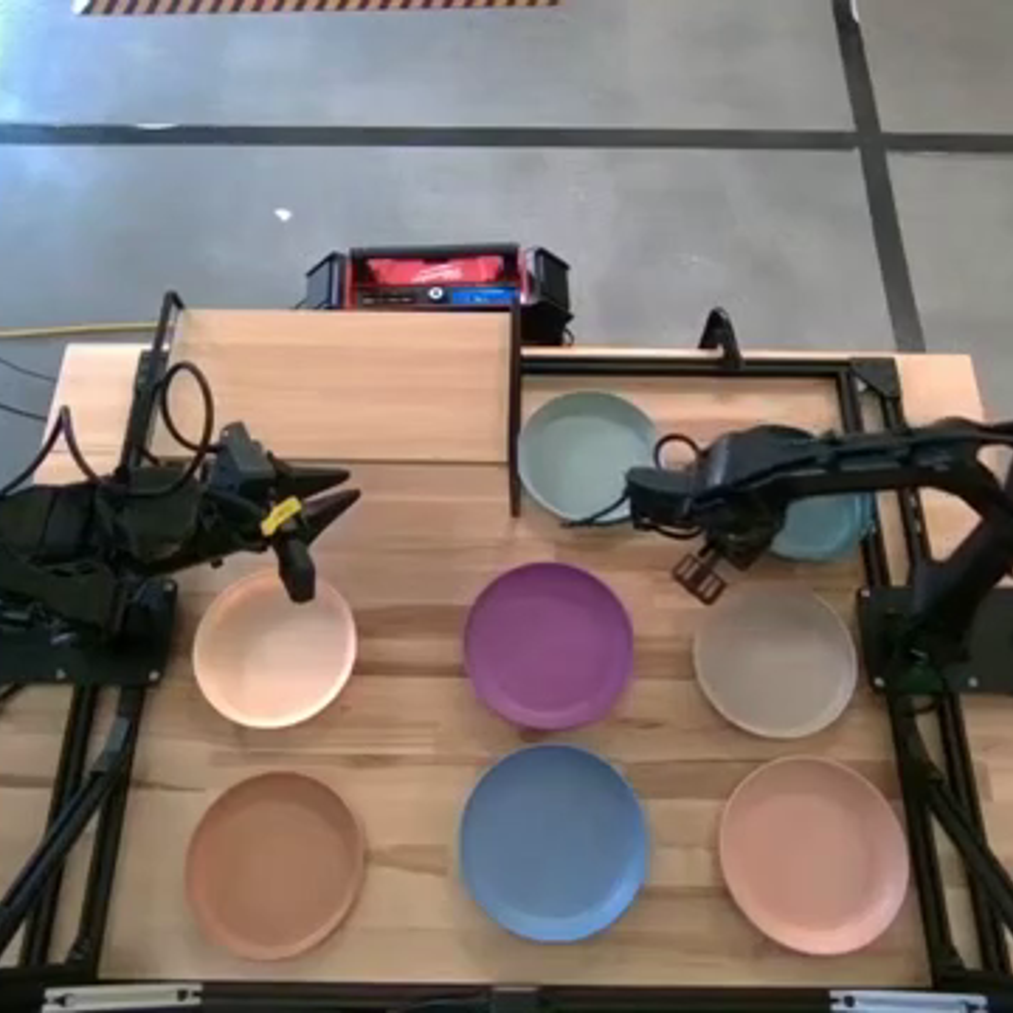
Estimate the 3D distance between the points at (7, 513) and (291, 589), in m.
0.237
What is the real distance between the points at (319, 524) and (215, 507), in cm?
9.8
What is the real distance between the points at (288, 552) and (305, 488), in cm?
10.3
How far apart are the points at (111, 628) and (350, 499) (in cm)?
30.0
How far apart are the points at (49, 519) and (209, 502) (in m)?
0.126
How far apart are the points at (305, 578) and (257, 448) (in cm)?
11.7
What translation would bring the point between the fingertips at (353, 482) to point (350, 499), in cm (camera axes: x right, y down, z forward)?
-0.1, 1.6, -1.3
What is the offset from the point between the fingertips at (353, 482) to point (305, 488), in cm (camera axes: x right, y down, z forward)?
-4.4, 0.5, -0.7
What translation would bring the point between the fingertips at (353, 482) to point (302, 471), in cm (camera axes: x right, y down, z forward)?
-4.4, -1.0, -1.9
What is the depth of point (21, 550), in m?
0.720
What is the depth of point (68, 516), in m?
0.734
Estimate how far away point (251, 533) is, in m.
0.787
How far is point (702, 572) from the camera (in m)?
0.968
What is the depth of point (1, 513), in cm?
73.4
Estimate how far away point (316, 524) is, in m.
0.830
